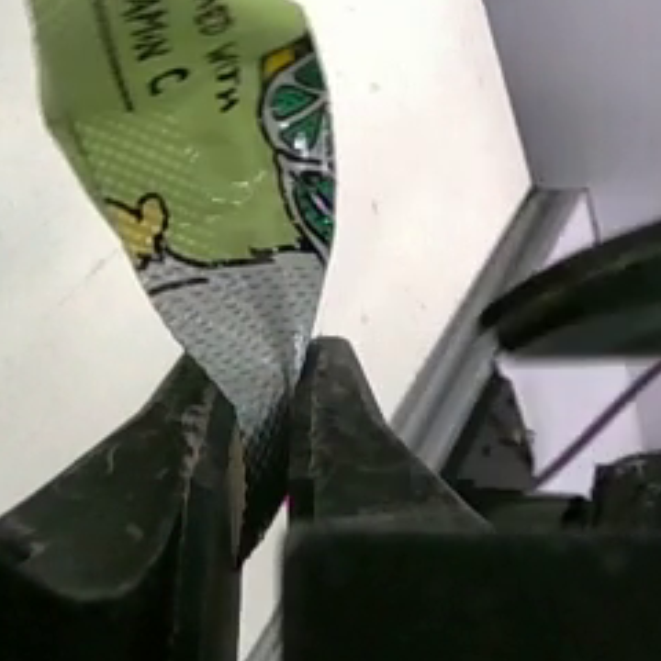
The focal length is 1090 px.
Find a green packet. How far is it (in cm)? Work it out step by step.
Pixel: (183, 89)
Edges: (65, 149), (309, 34)
Apparent span = √((309 − 65)² + (149 − 34)²) = 270 px
Real span ≈ 3.0 cm
Distance = focal length × real span / apparent span = 1090 × 3.0 / 270 = 12.1 cm
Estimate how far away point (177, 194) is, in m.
0.120
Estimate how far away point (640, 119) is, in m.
0.677
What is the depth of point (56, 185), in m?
0.322
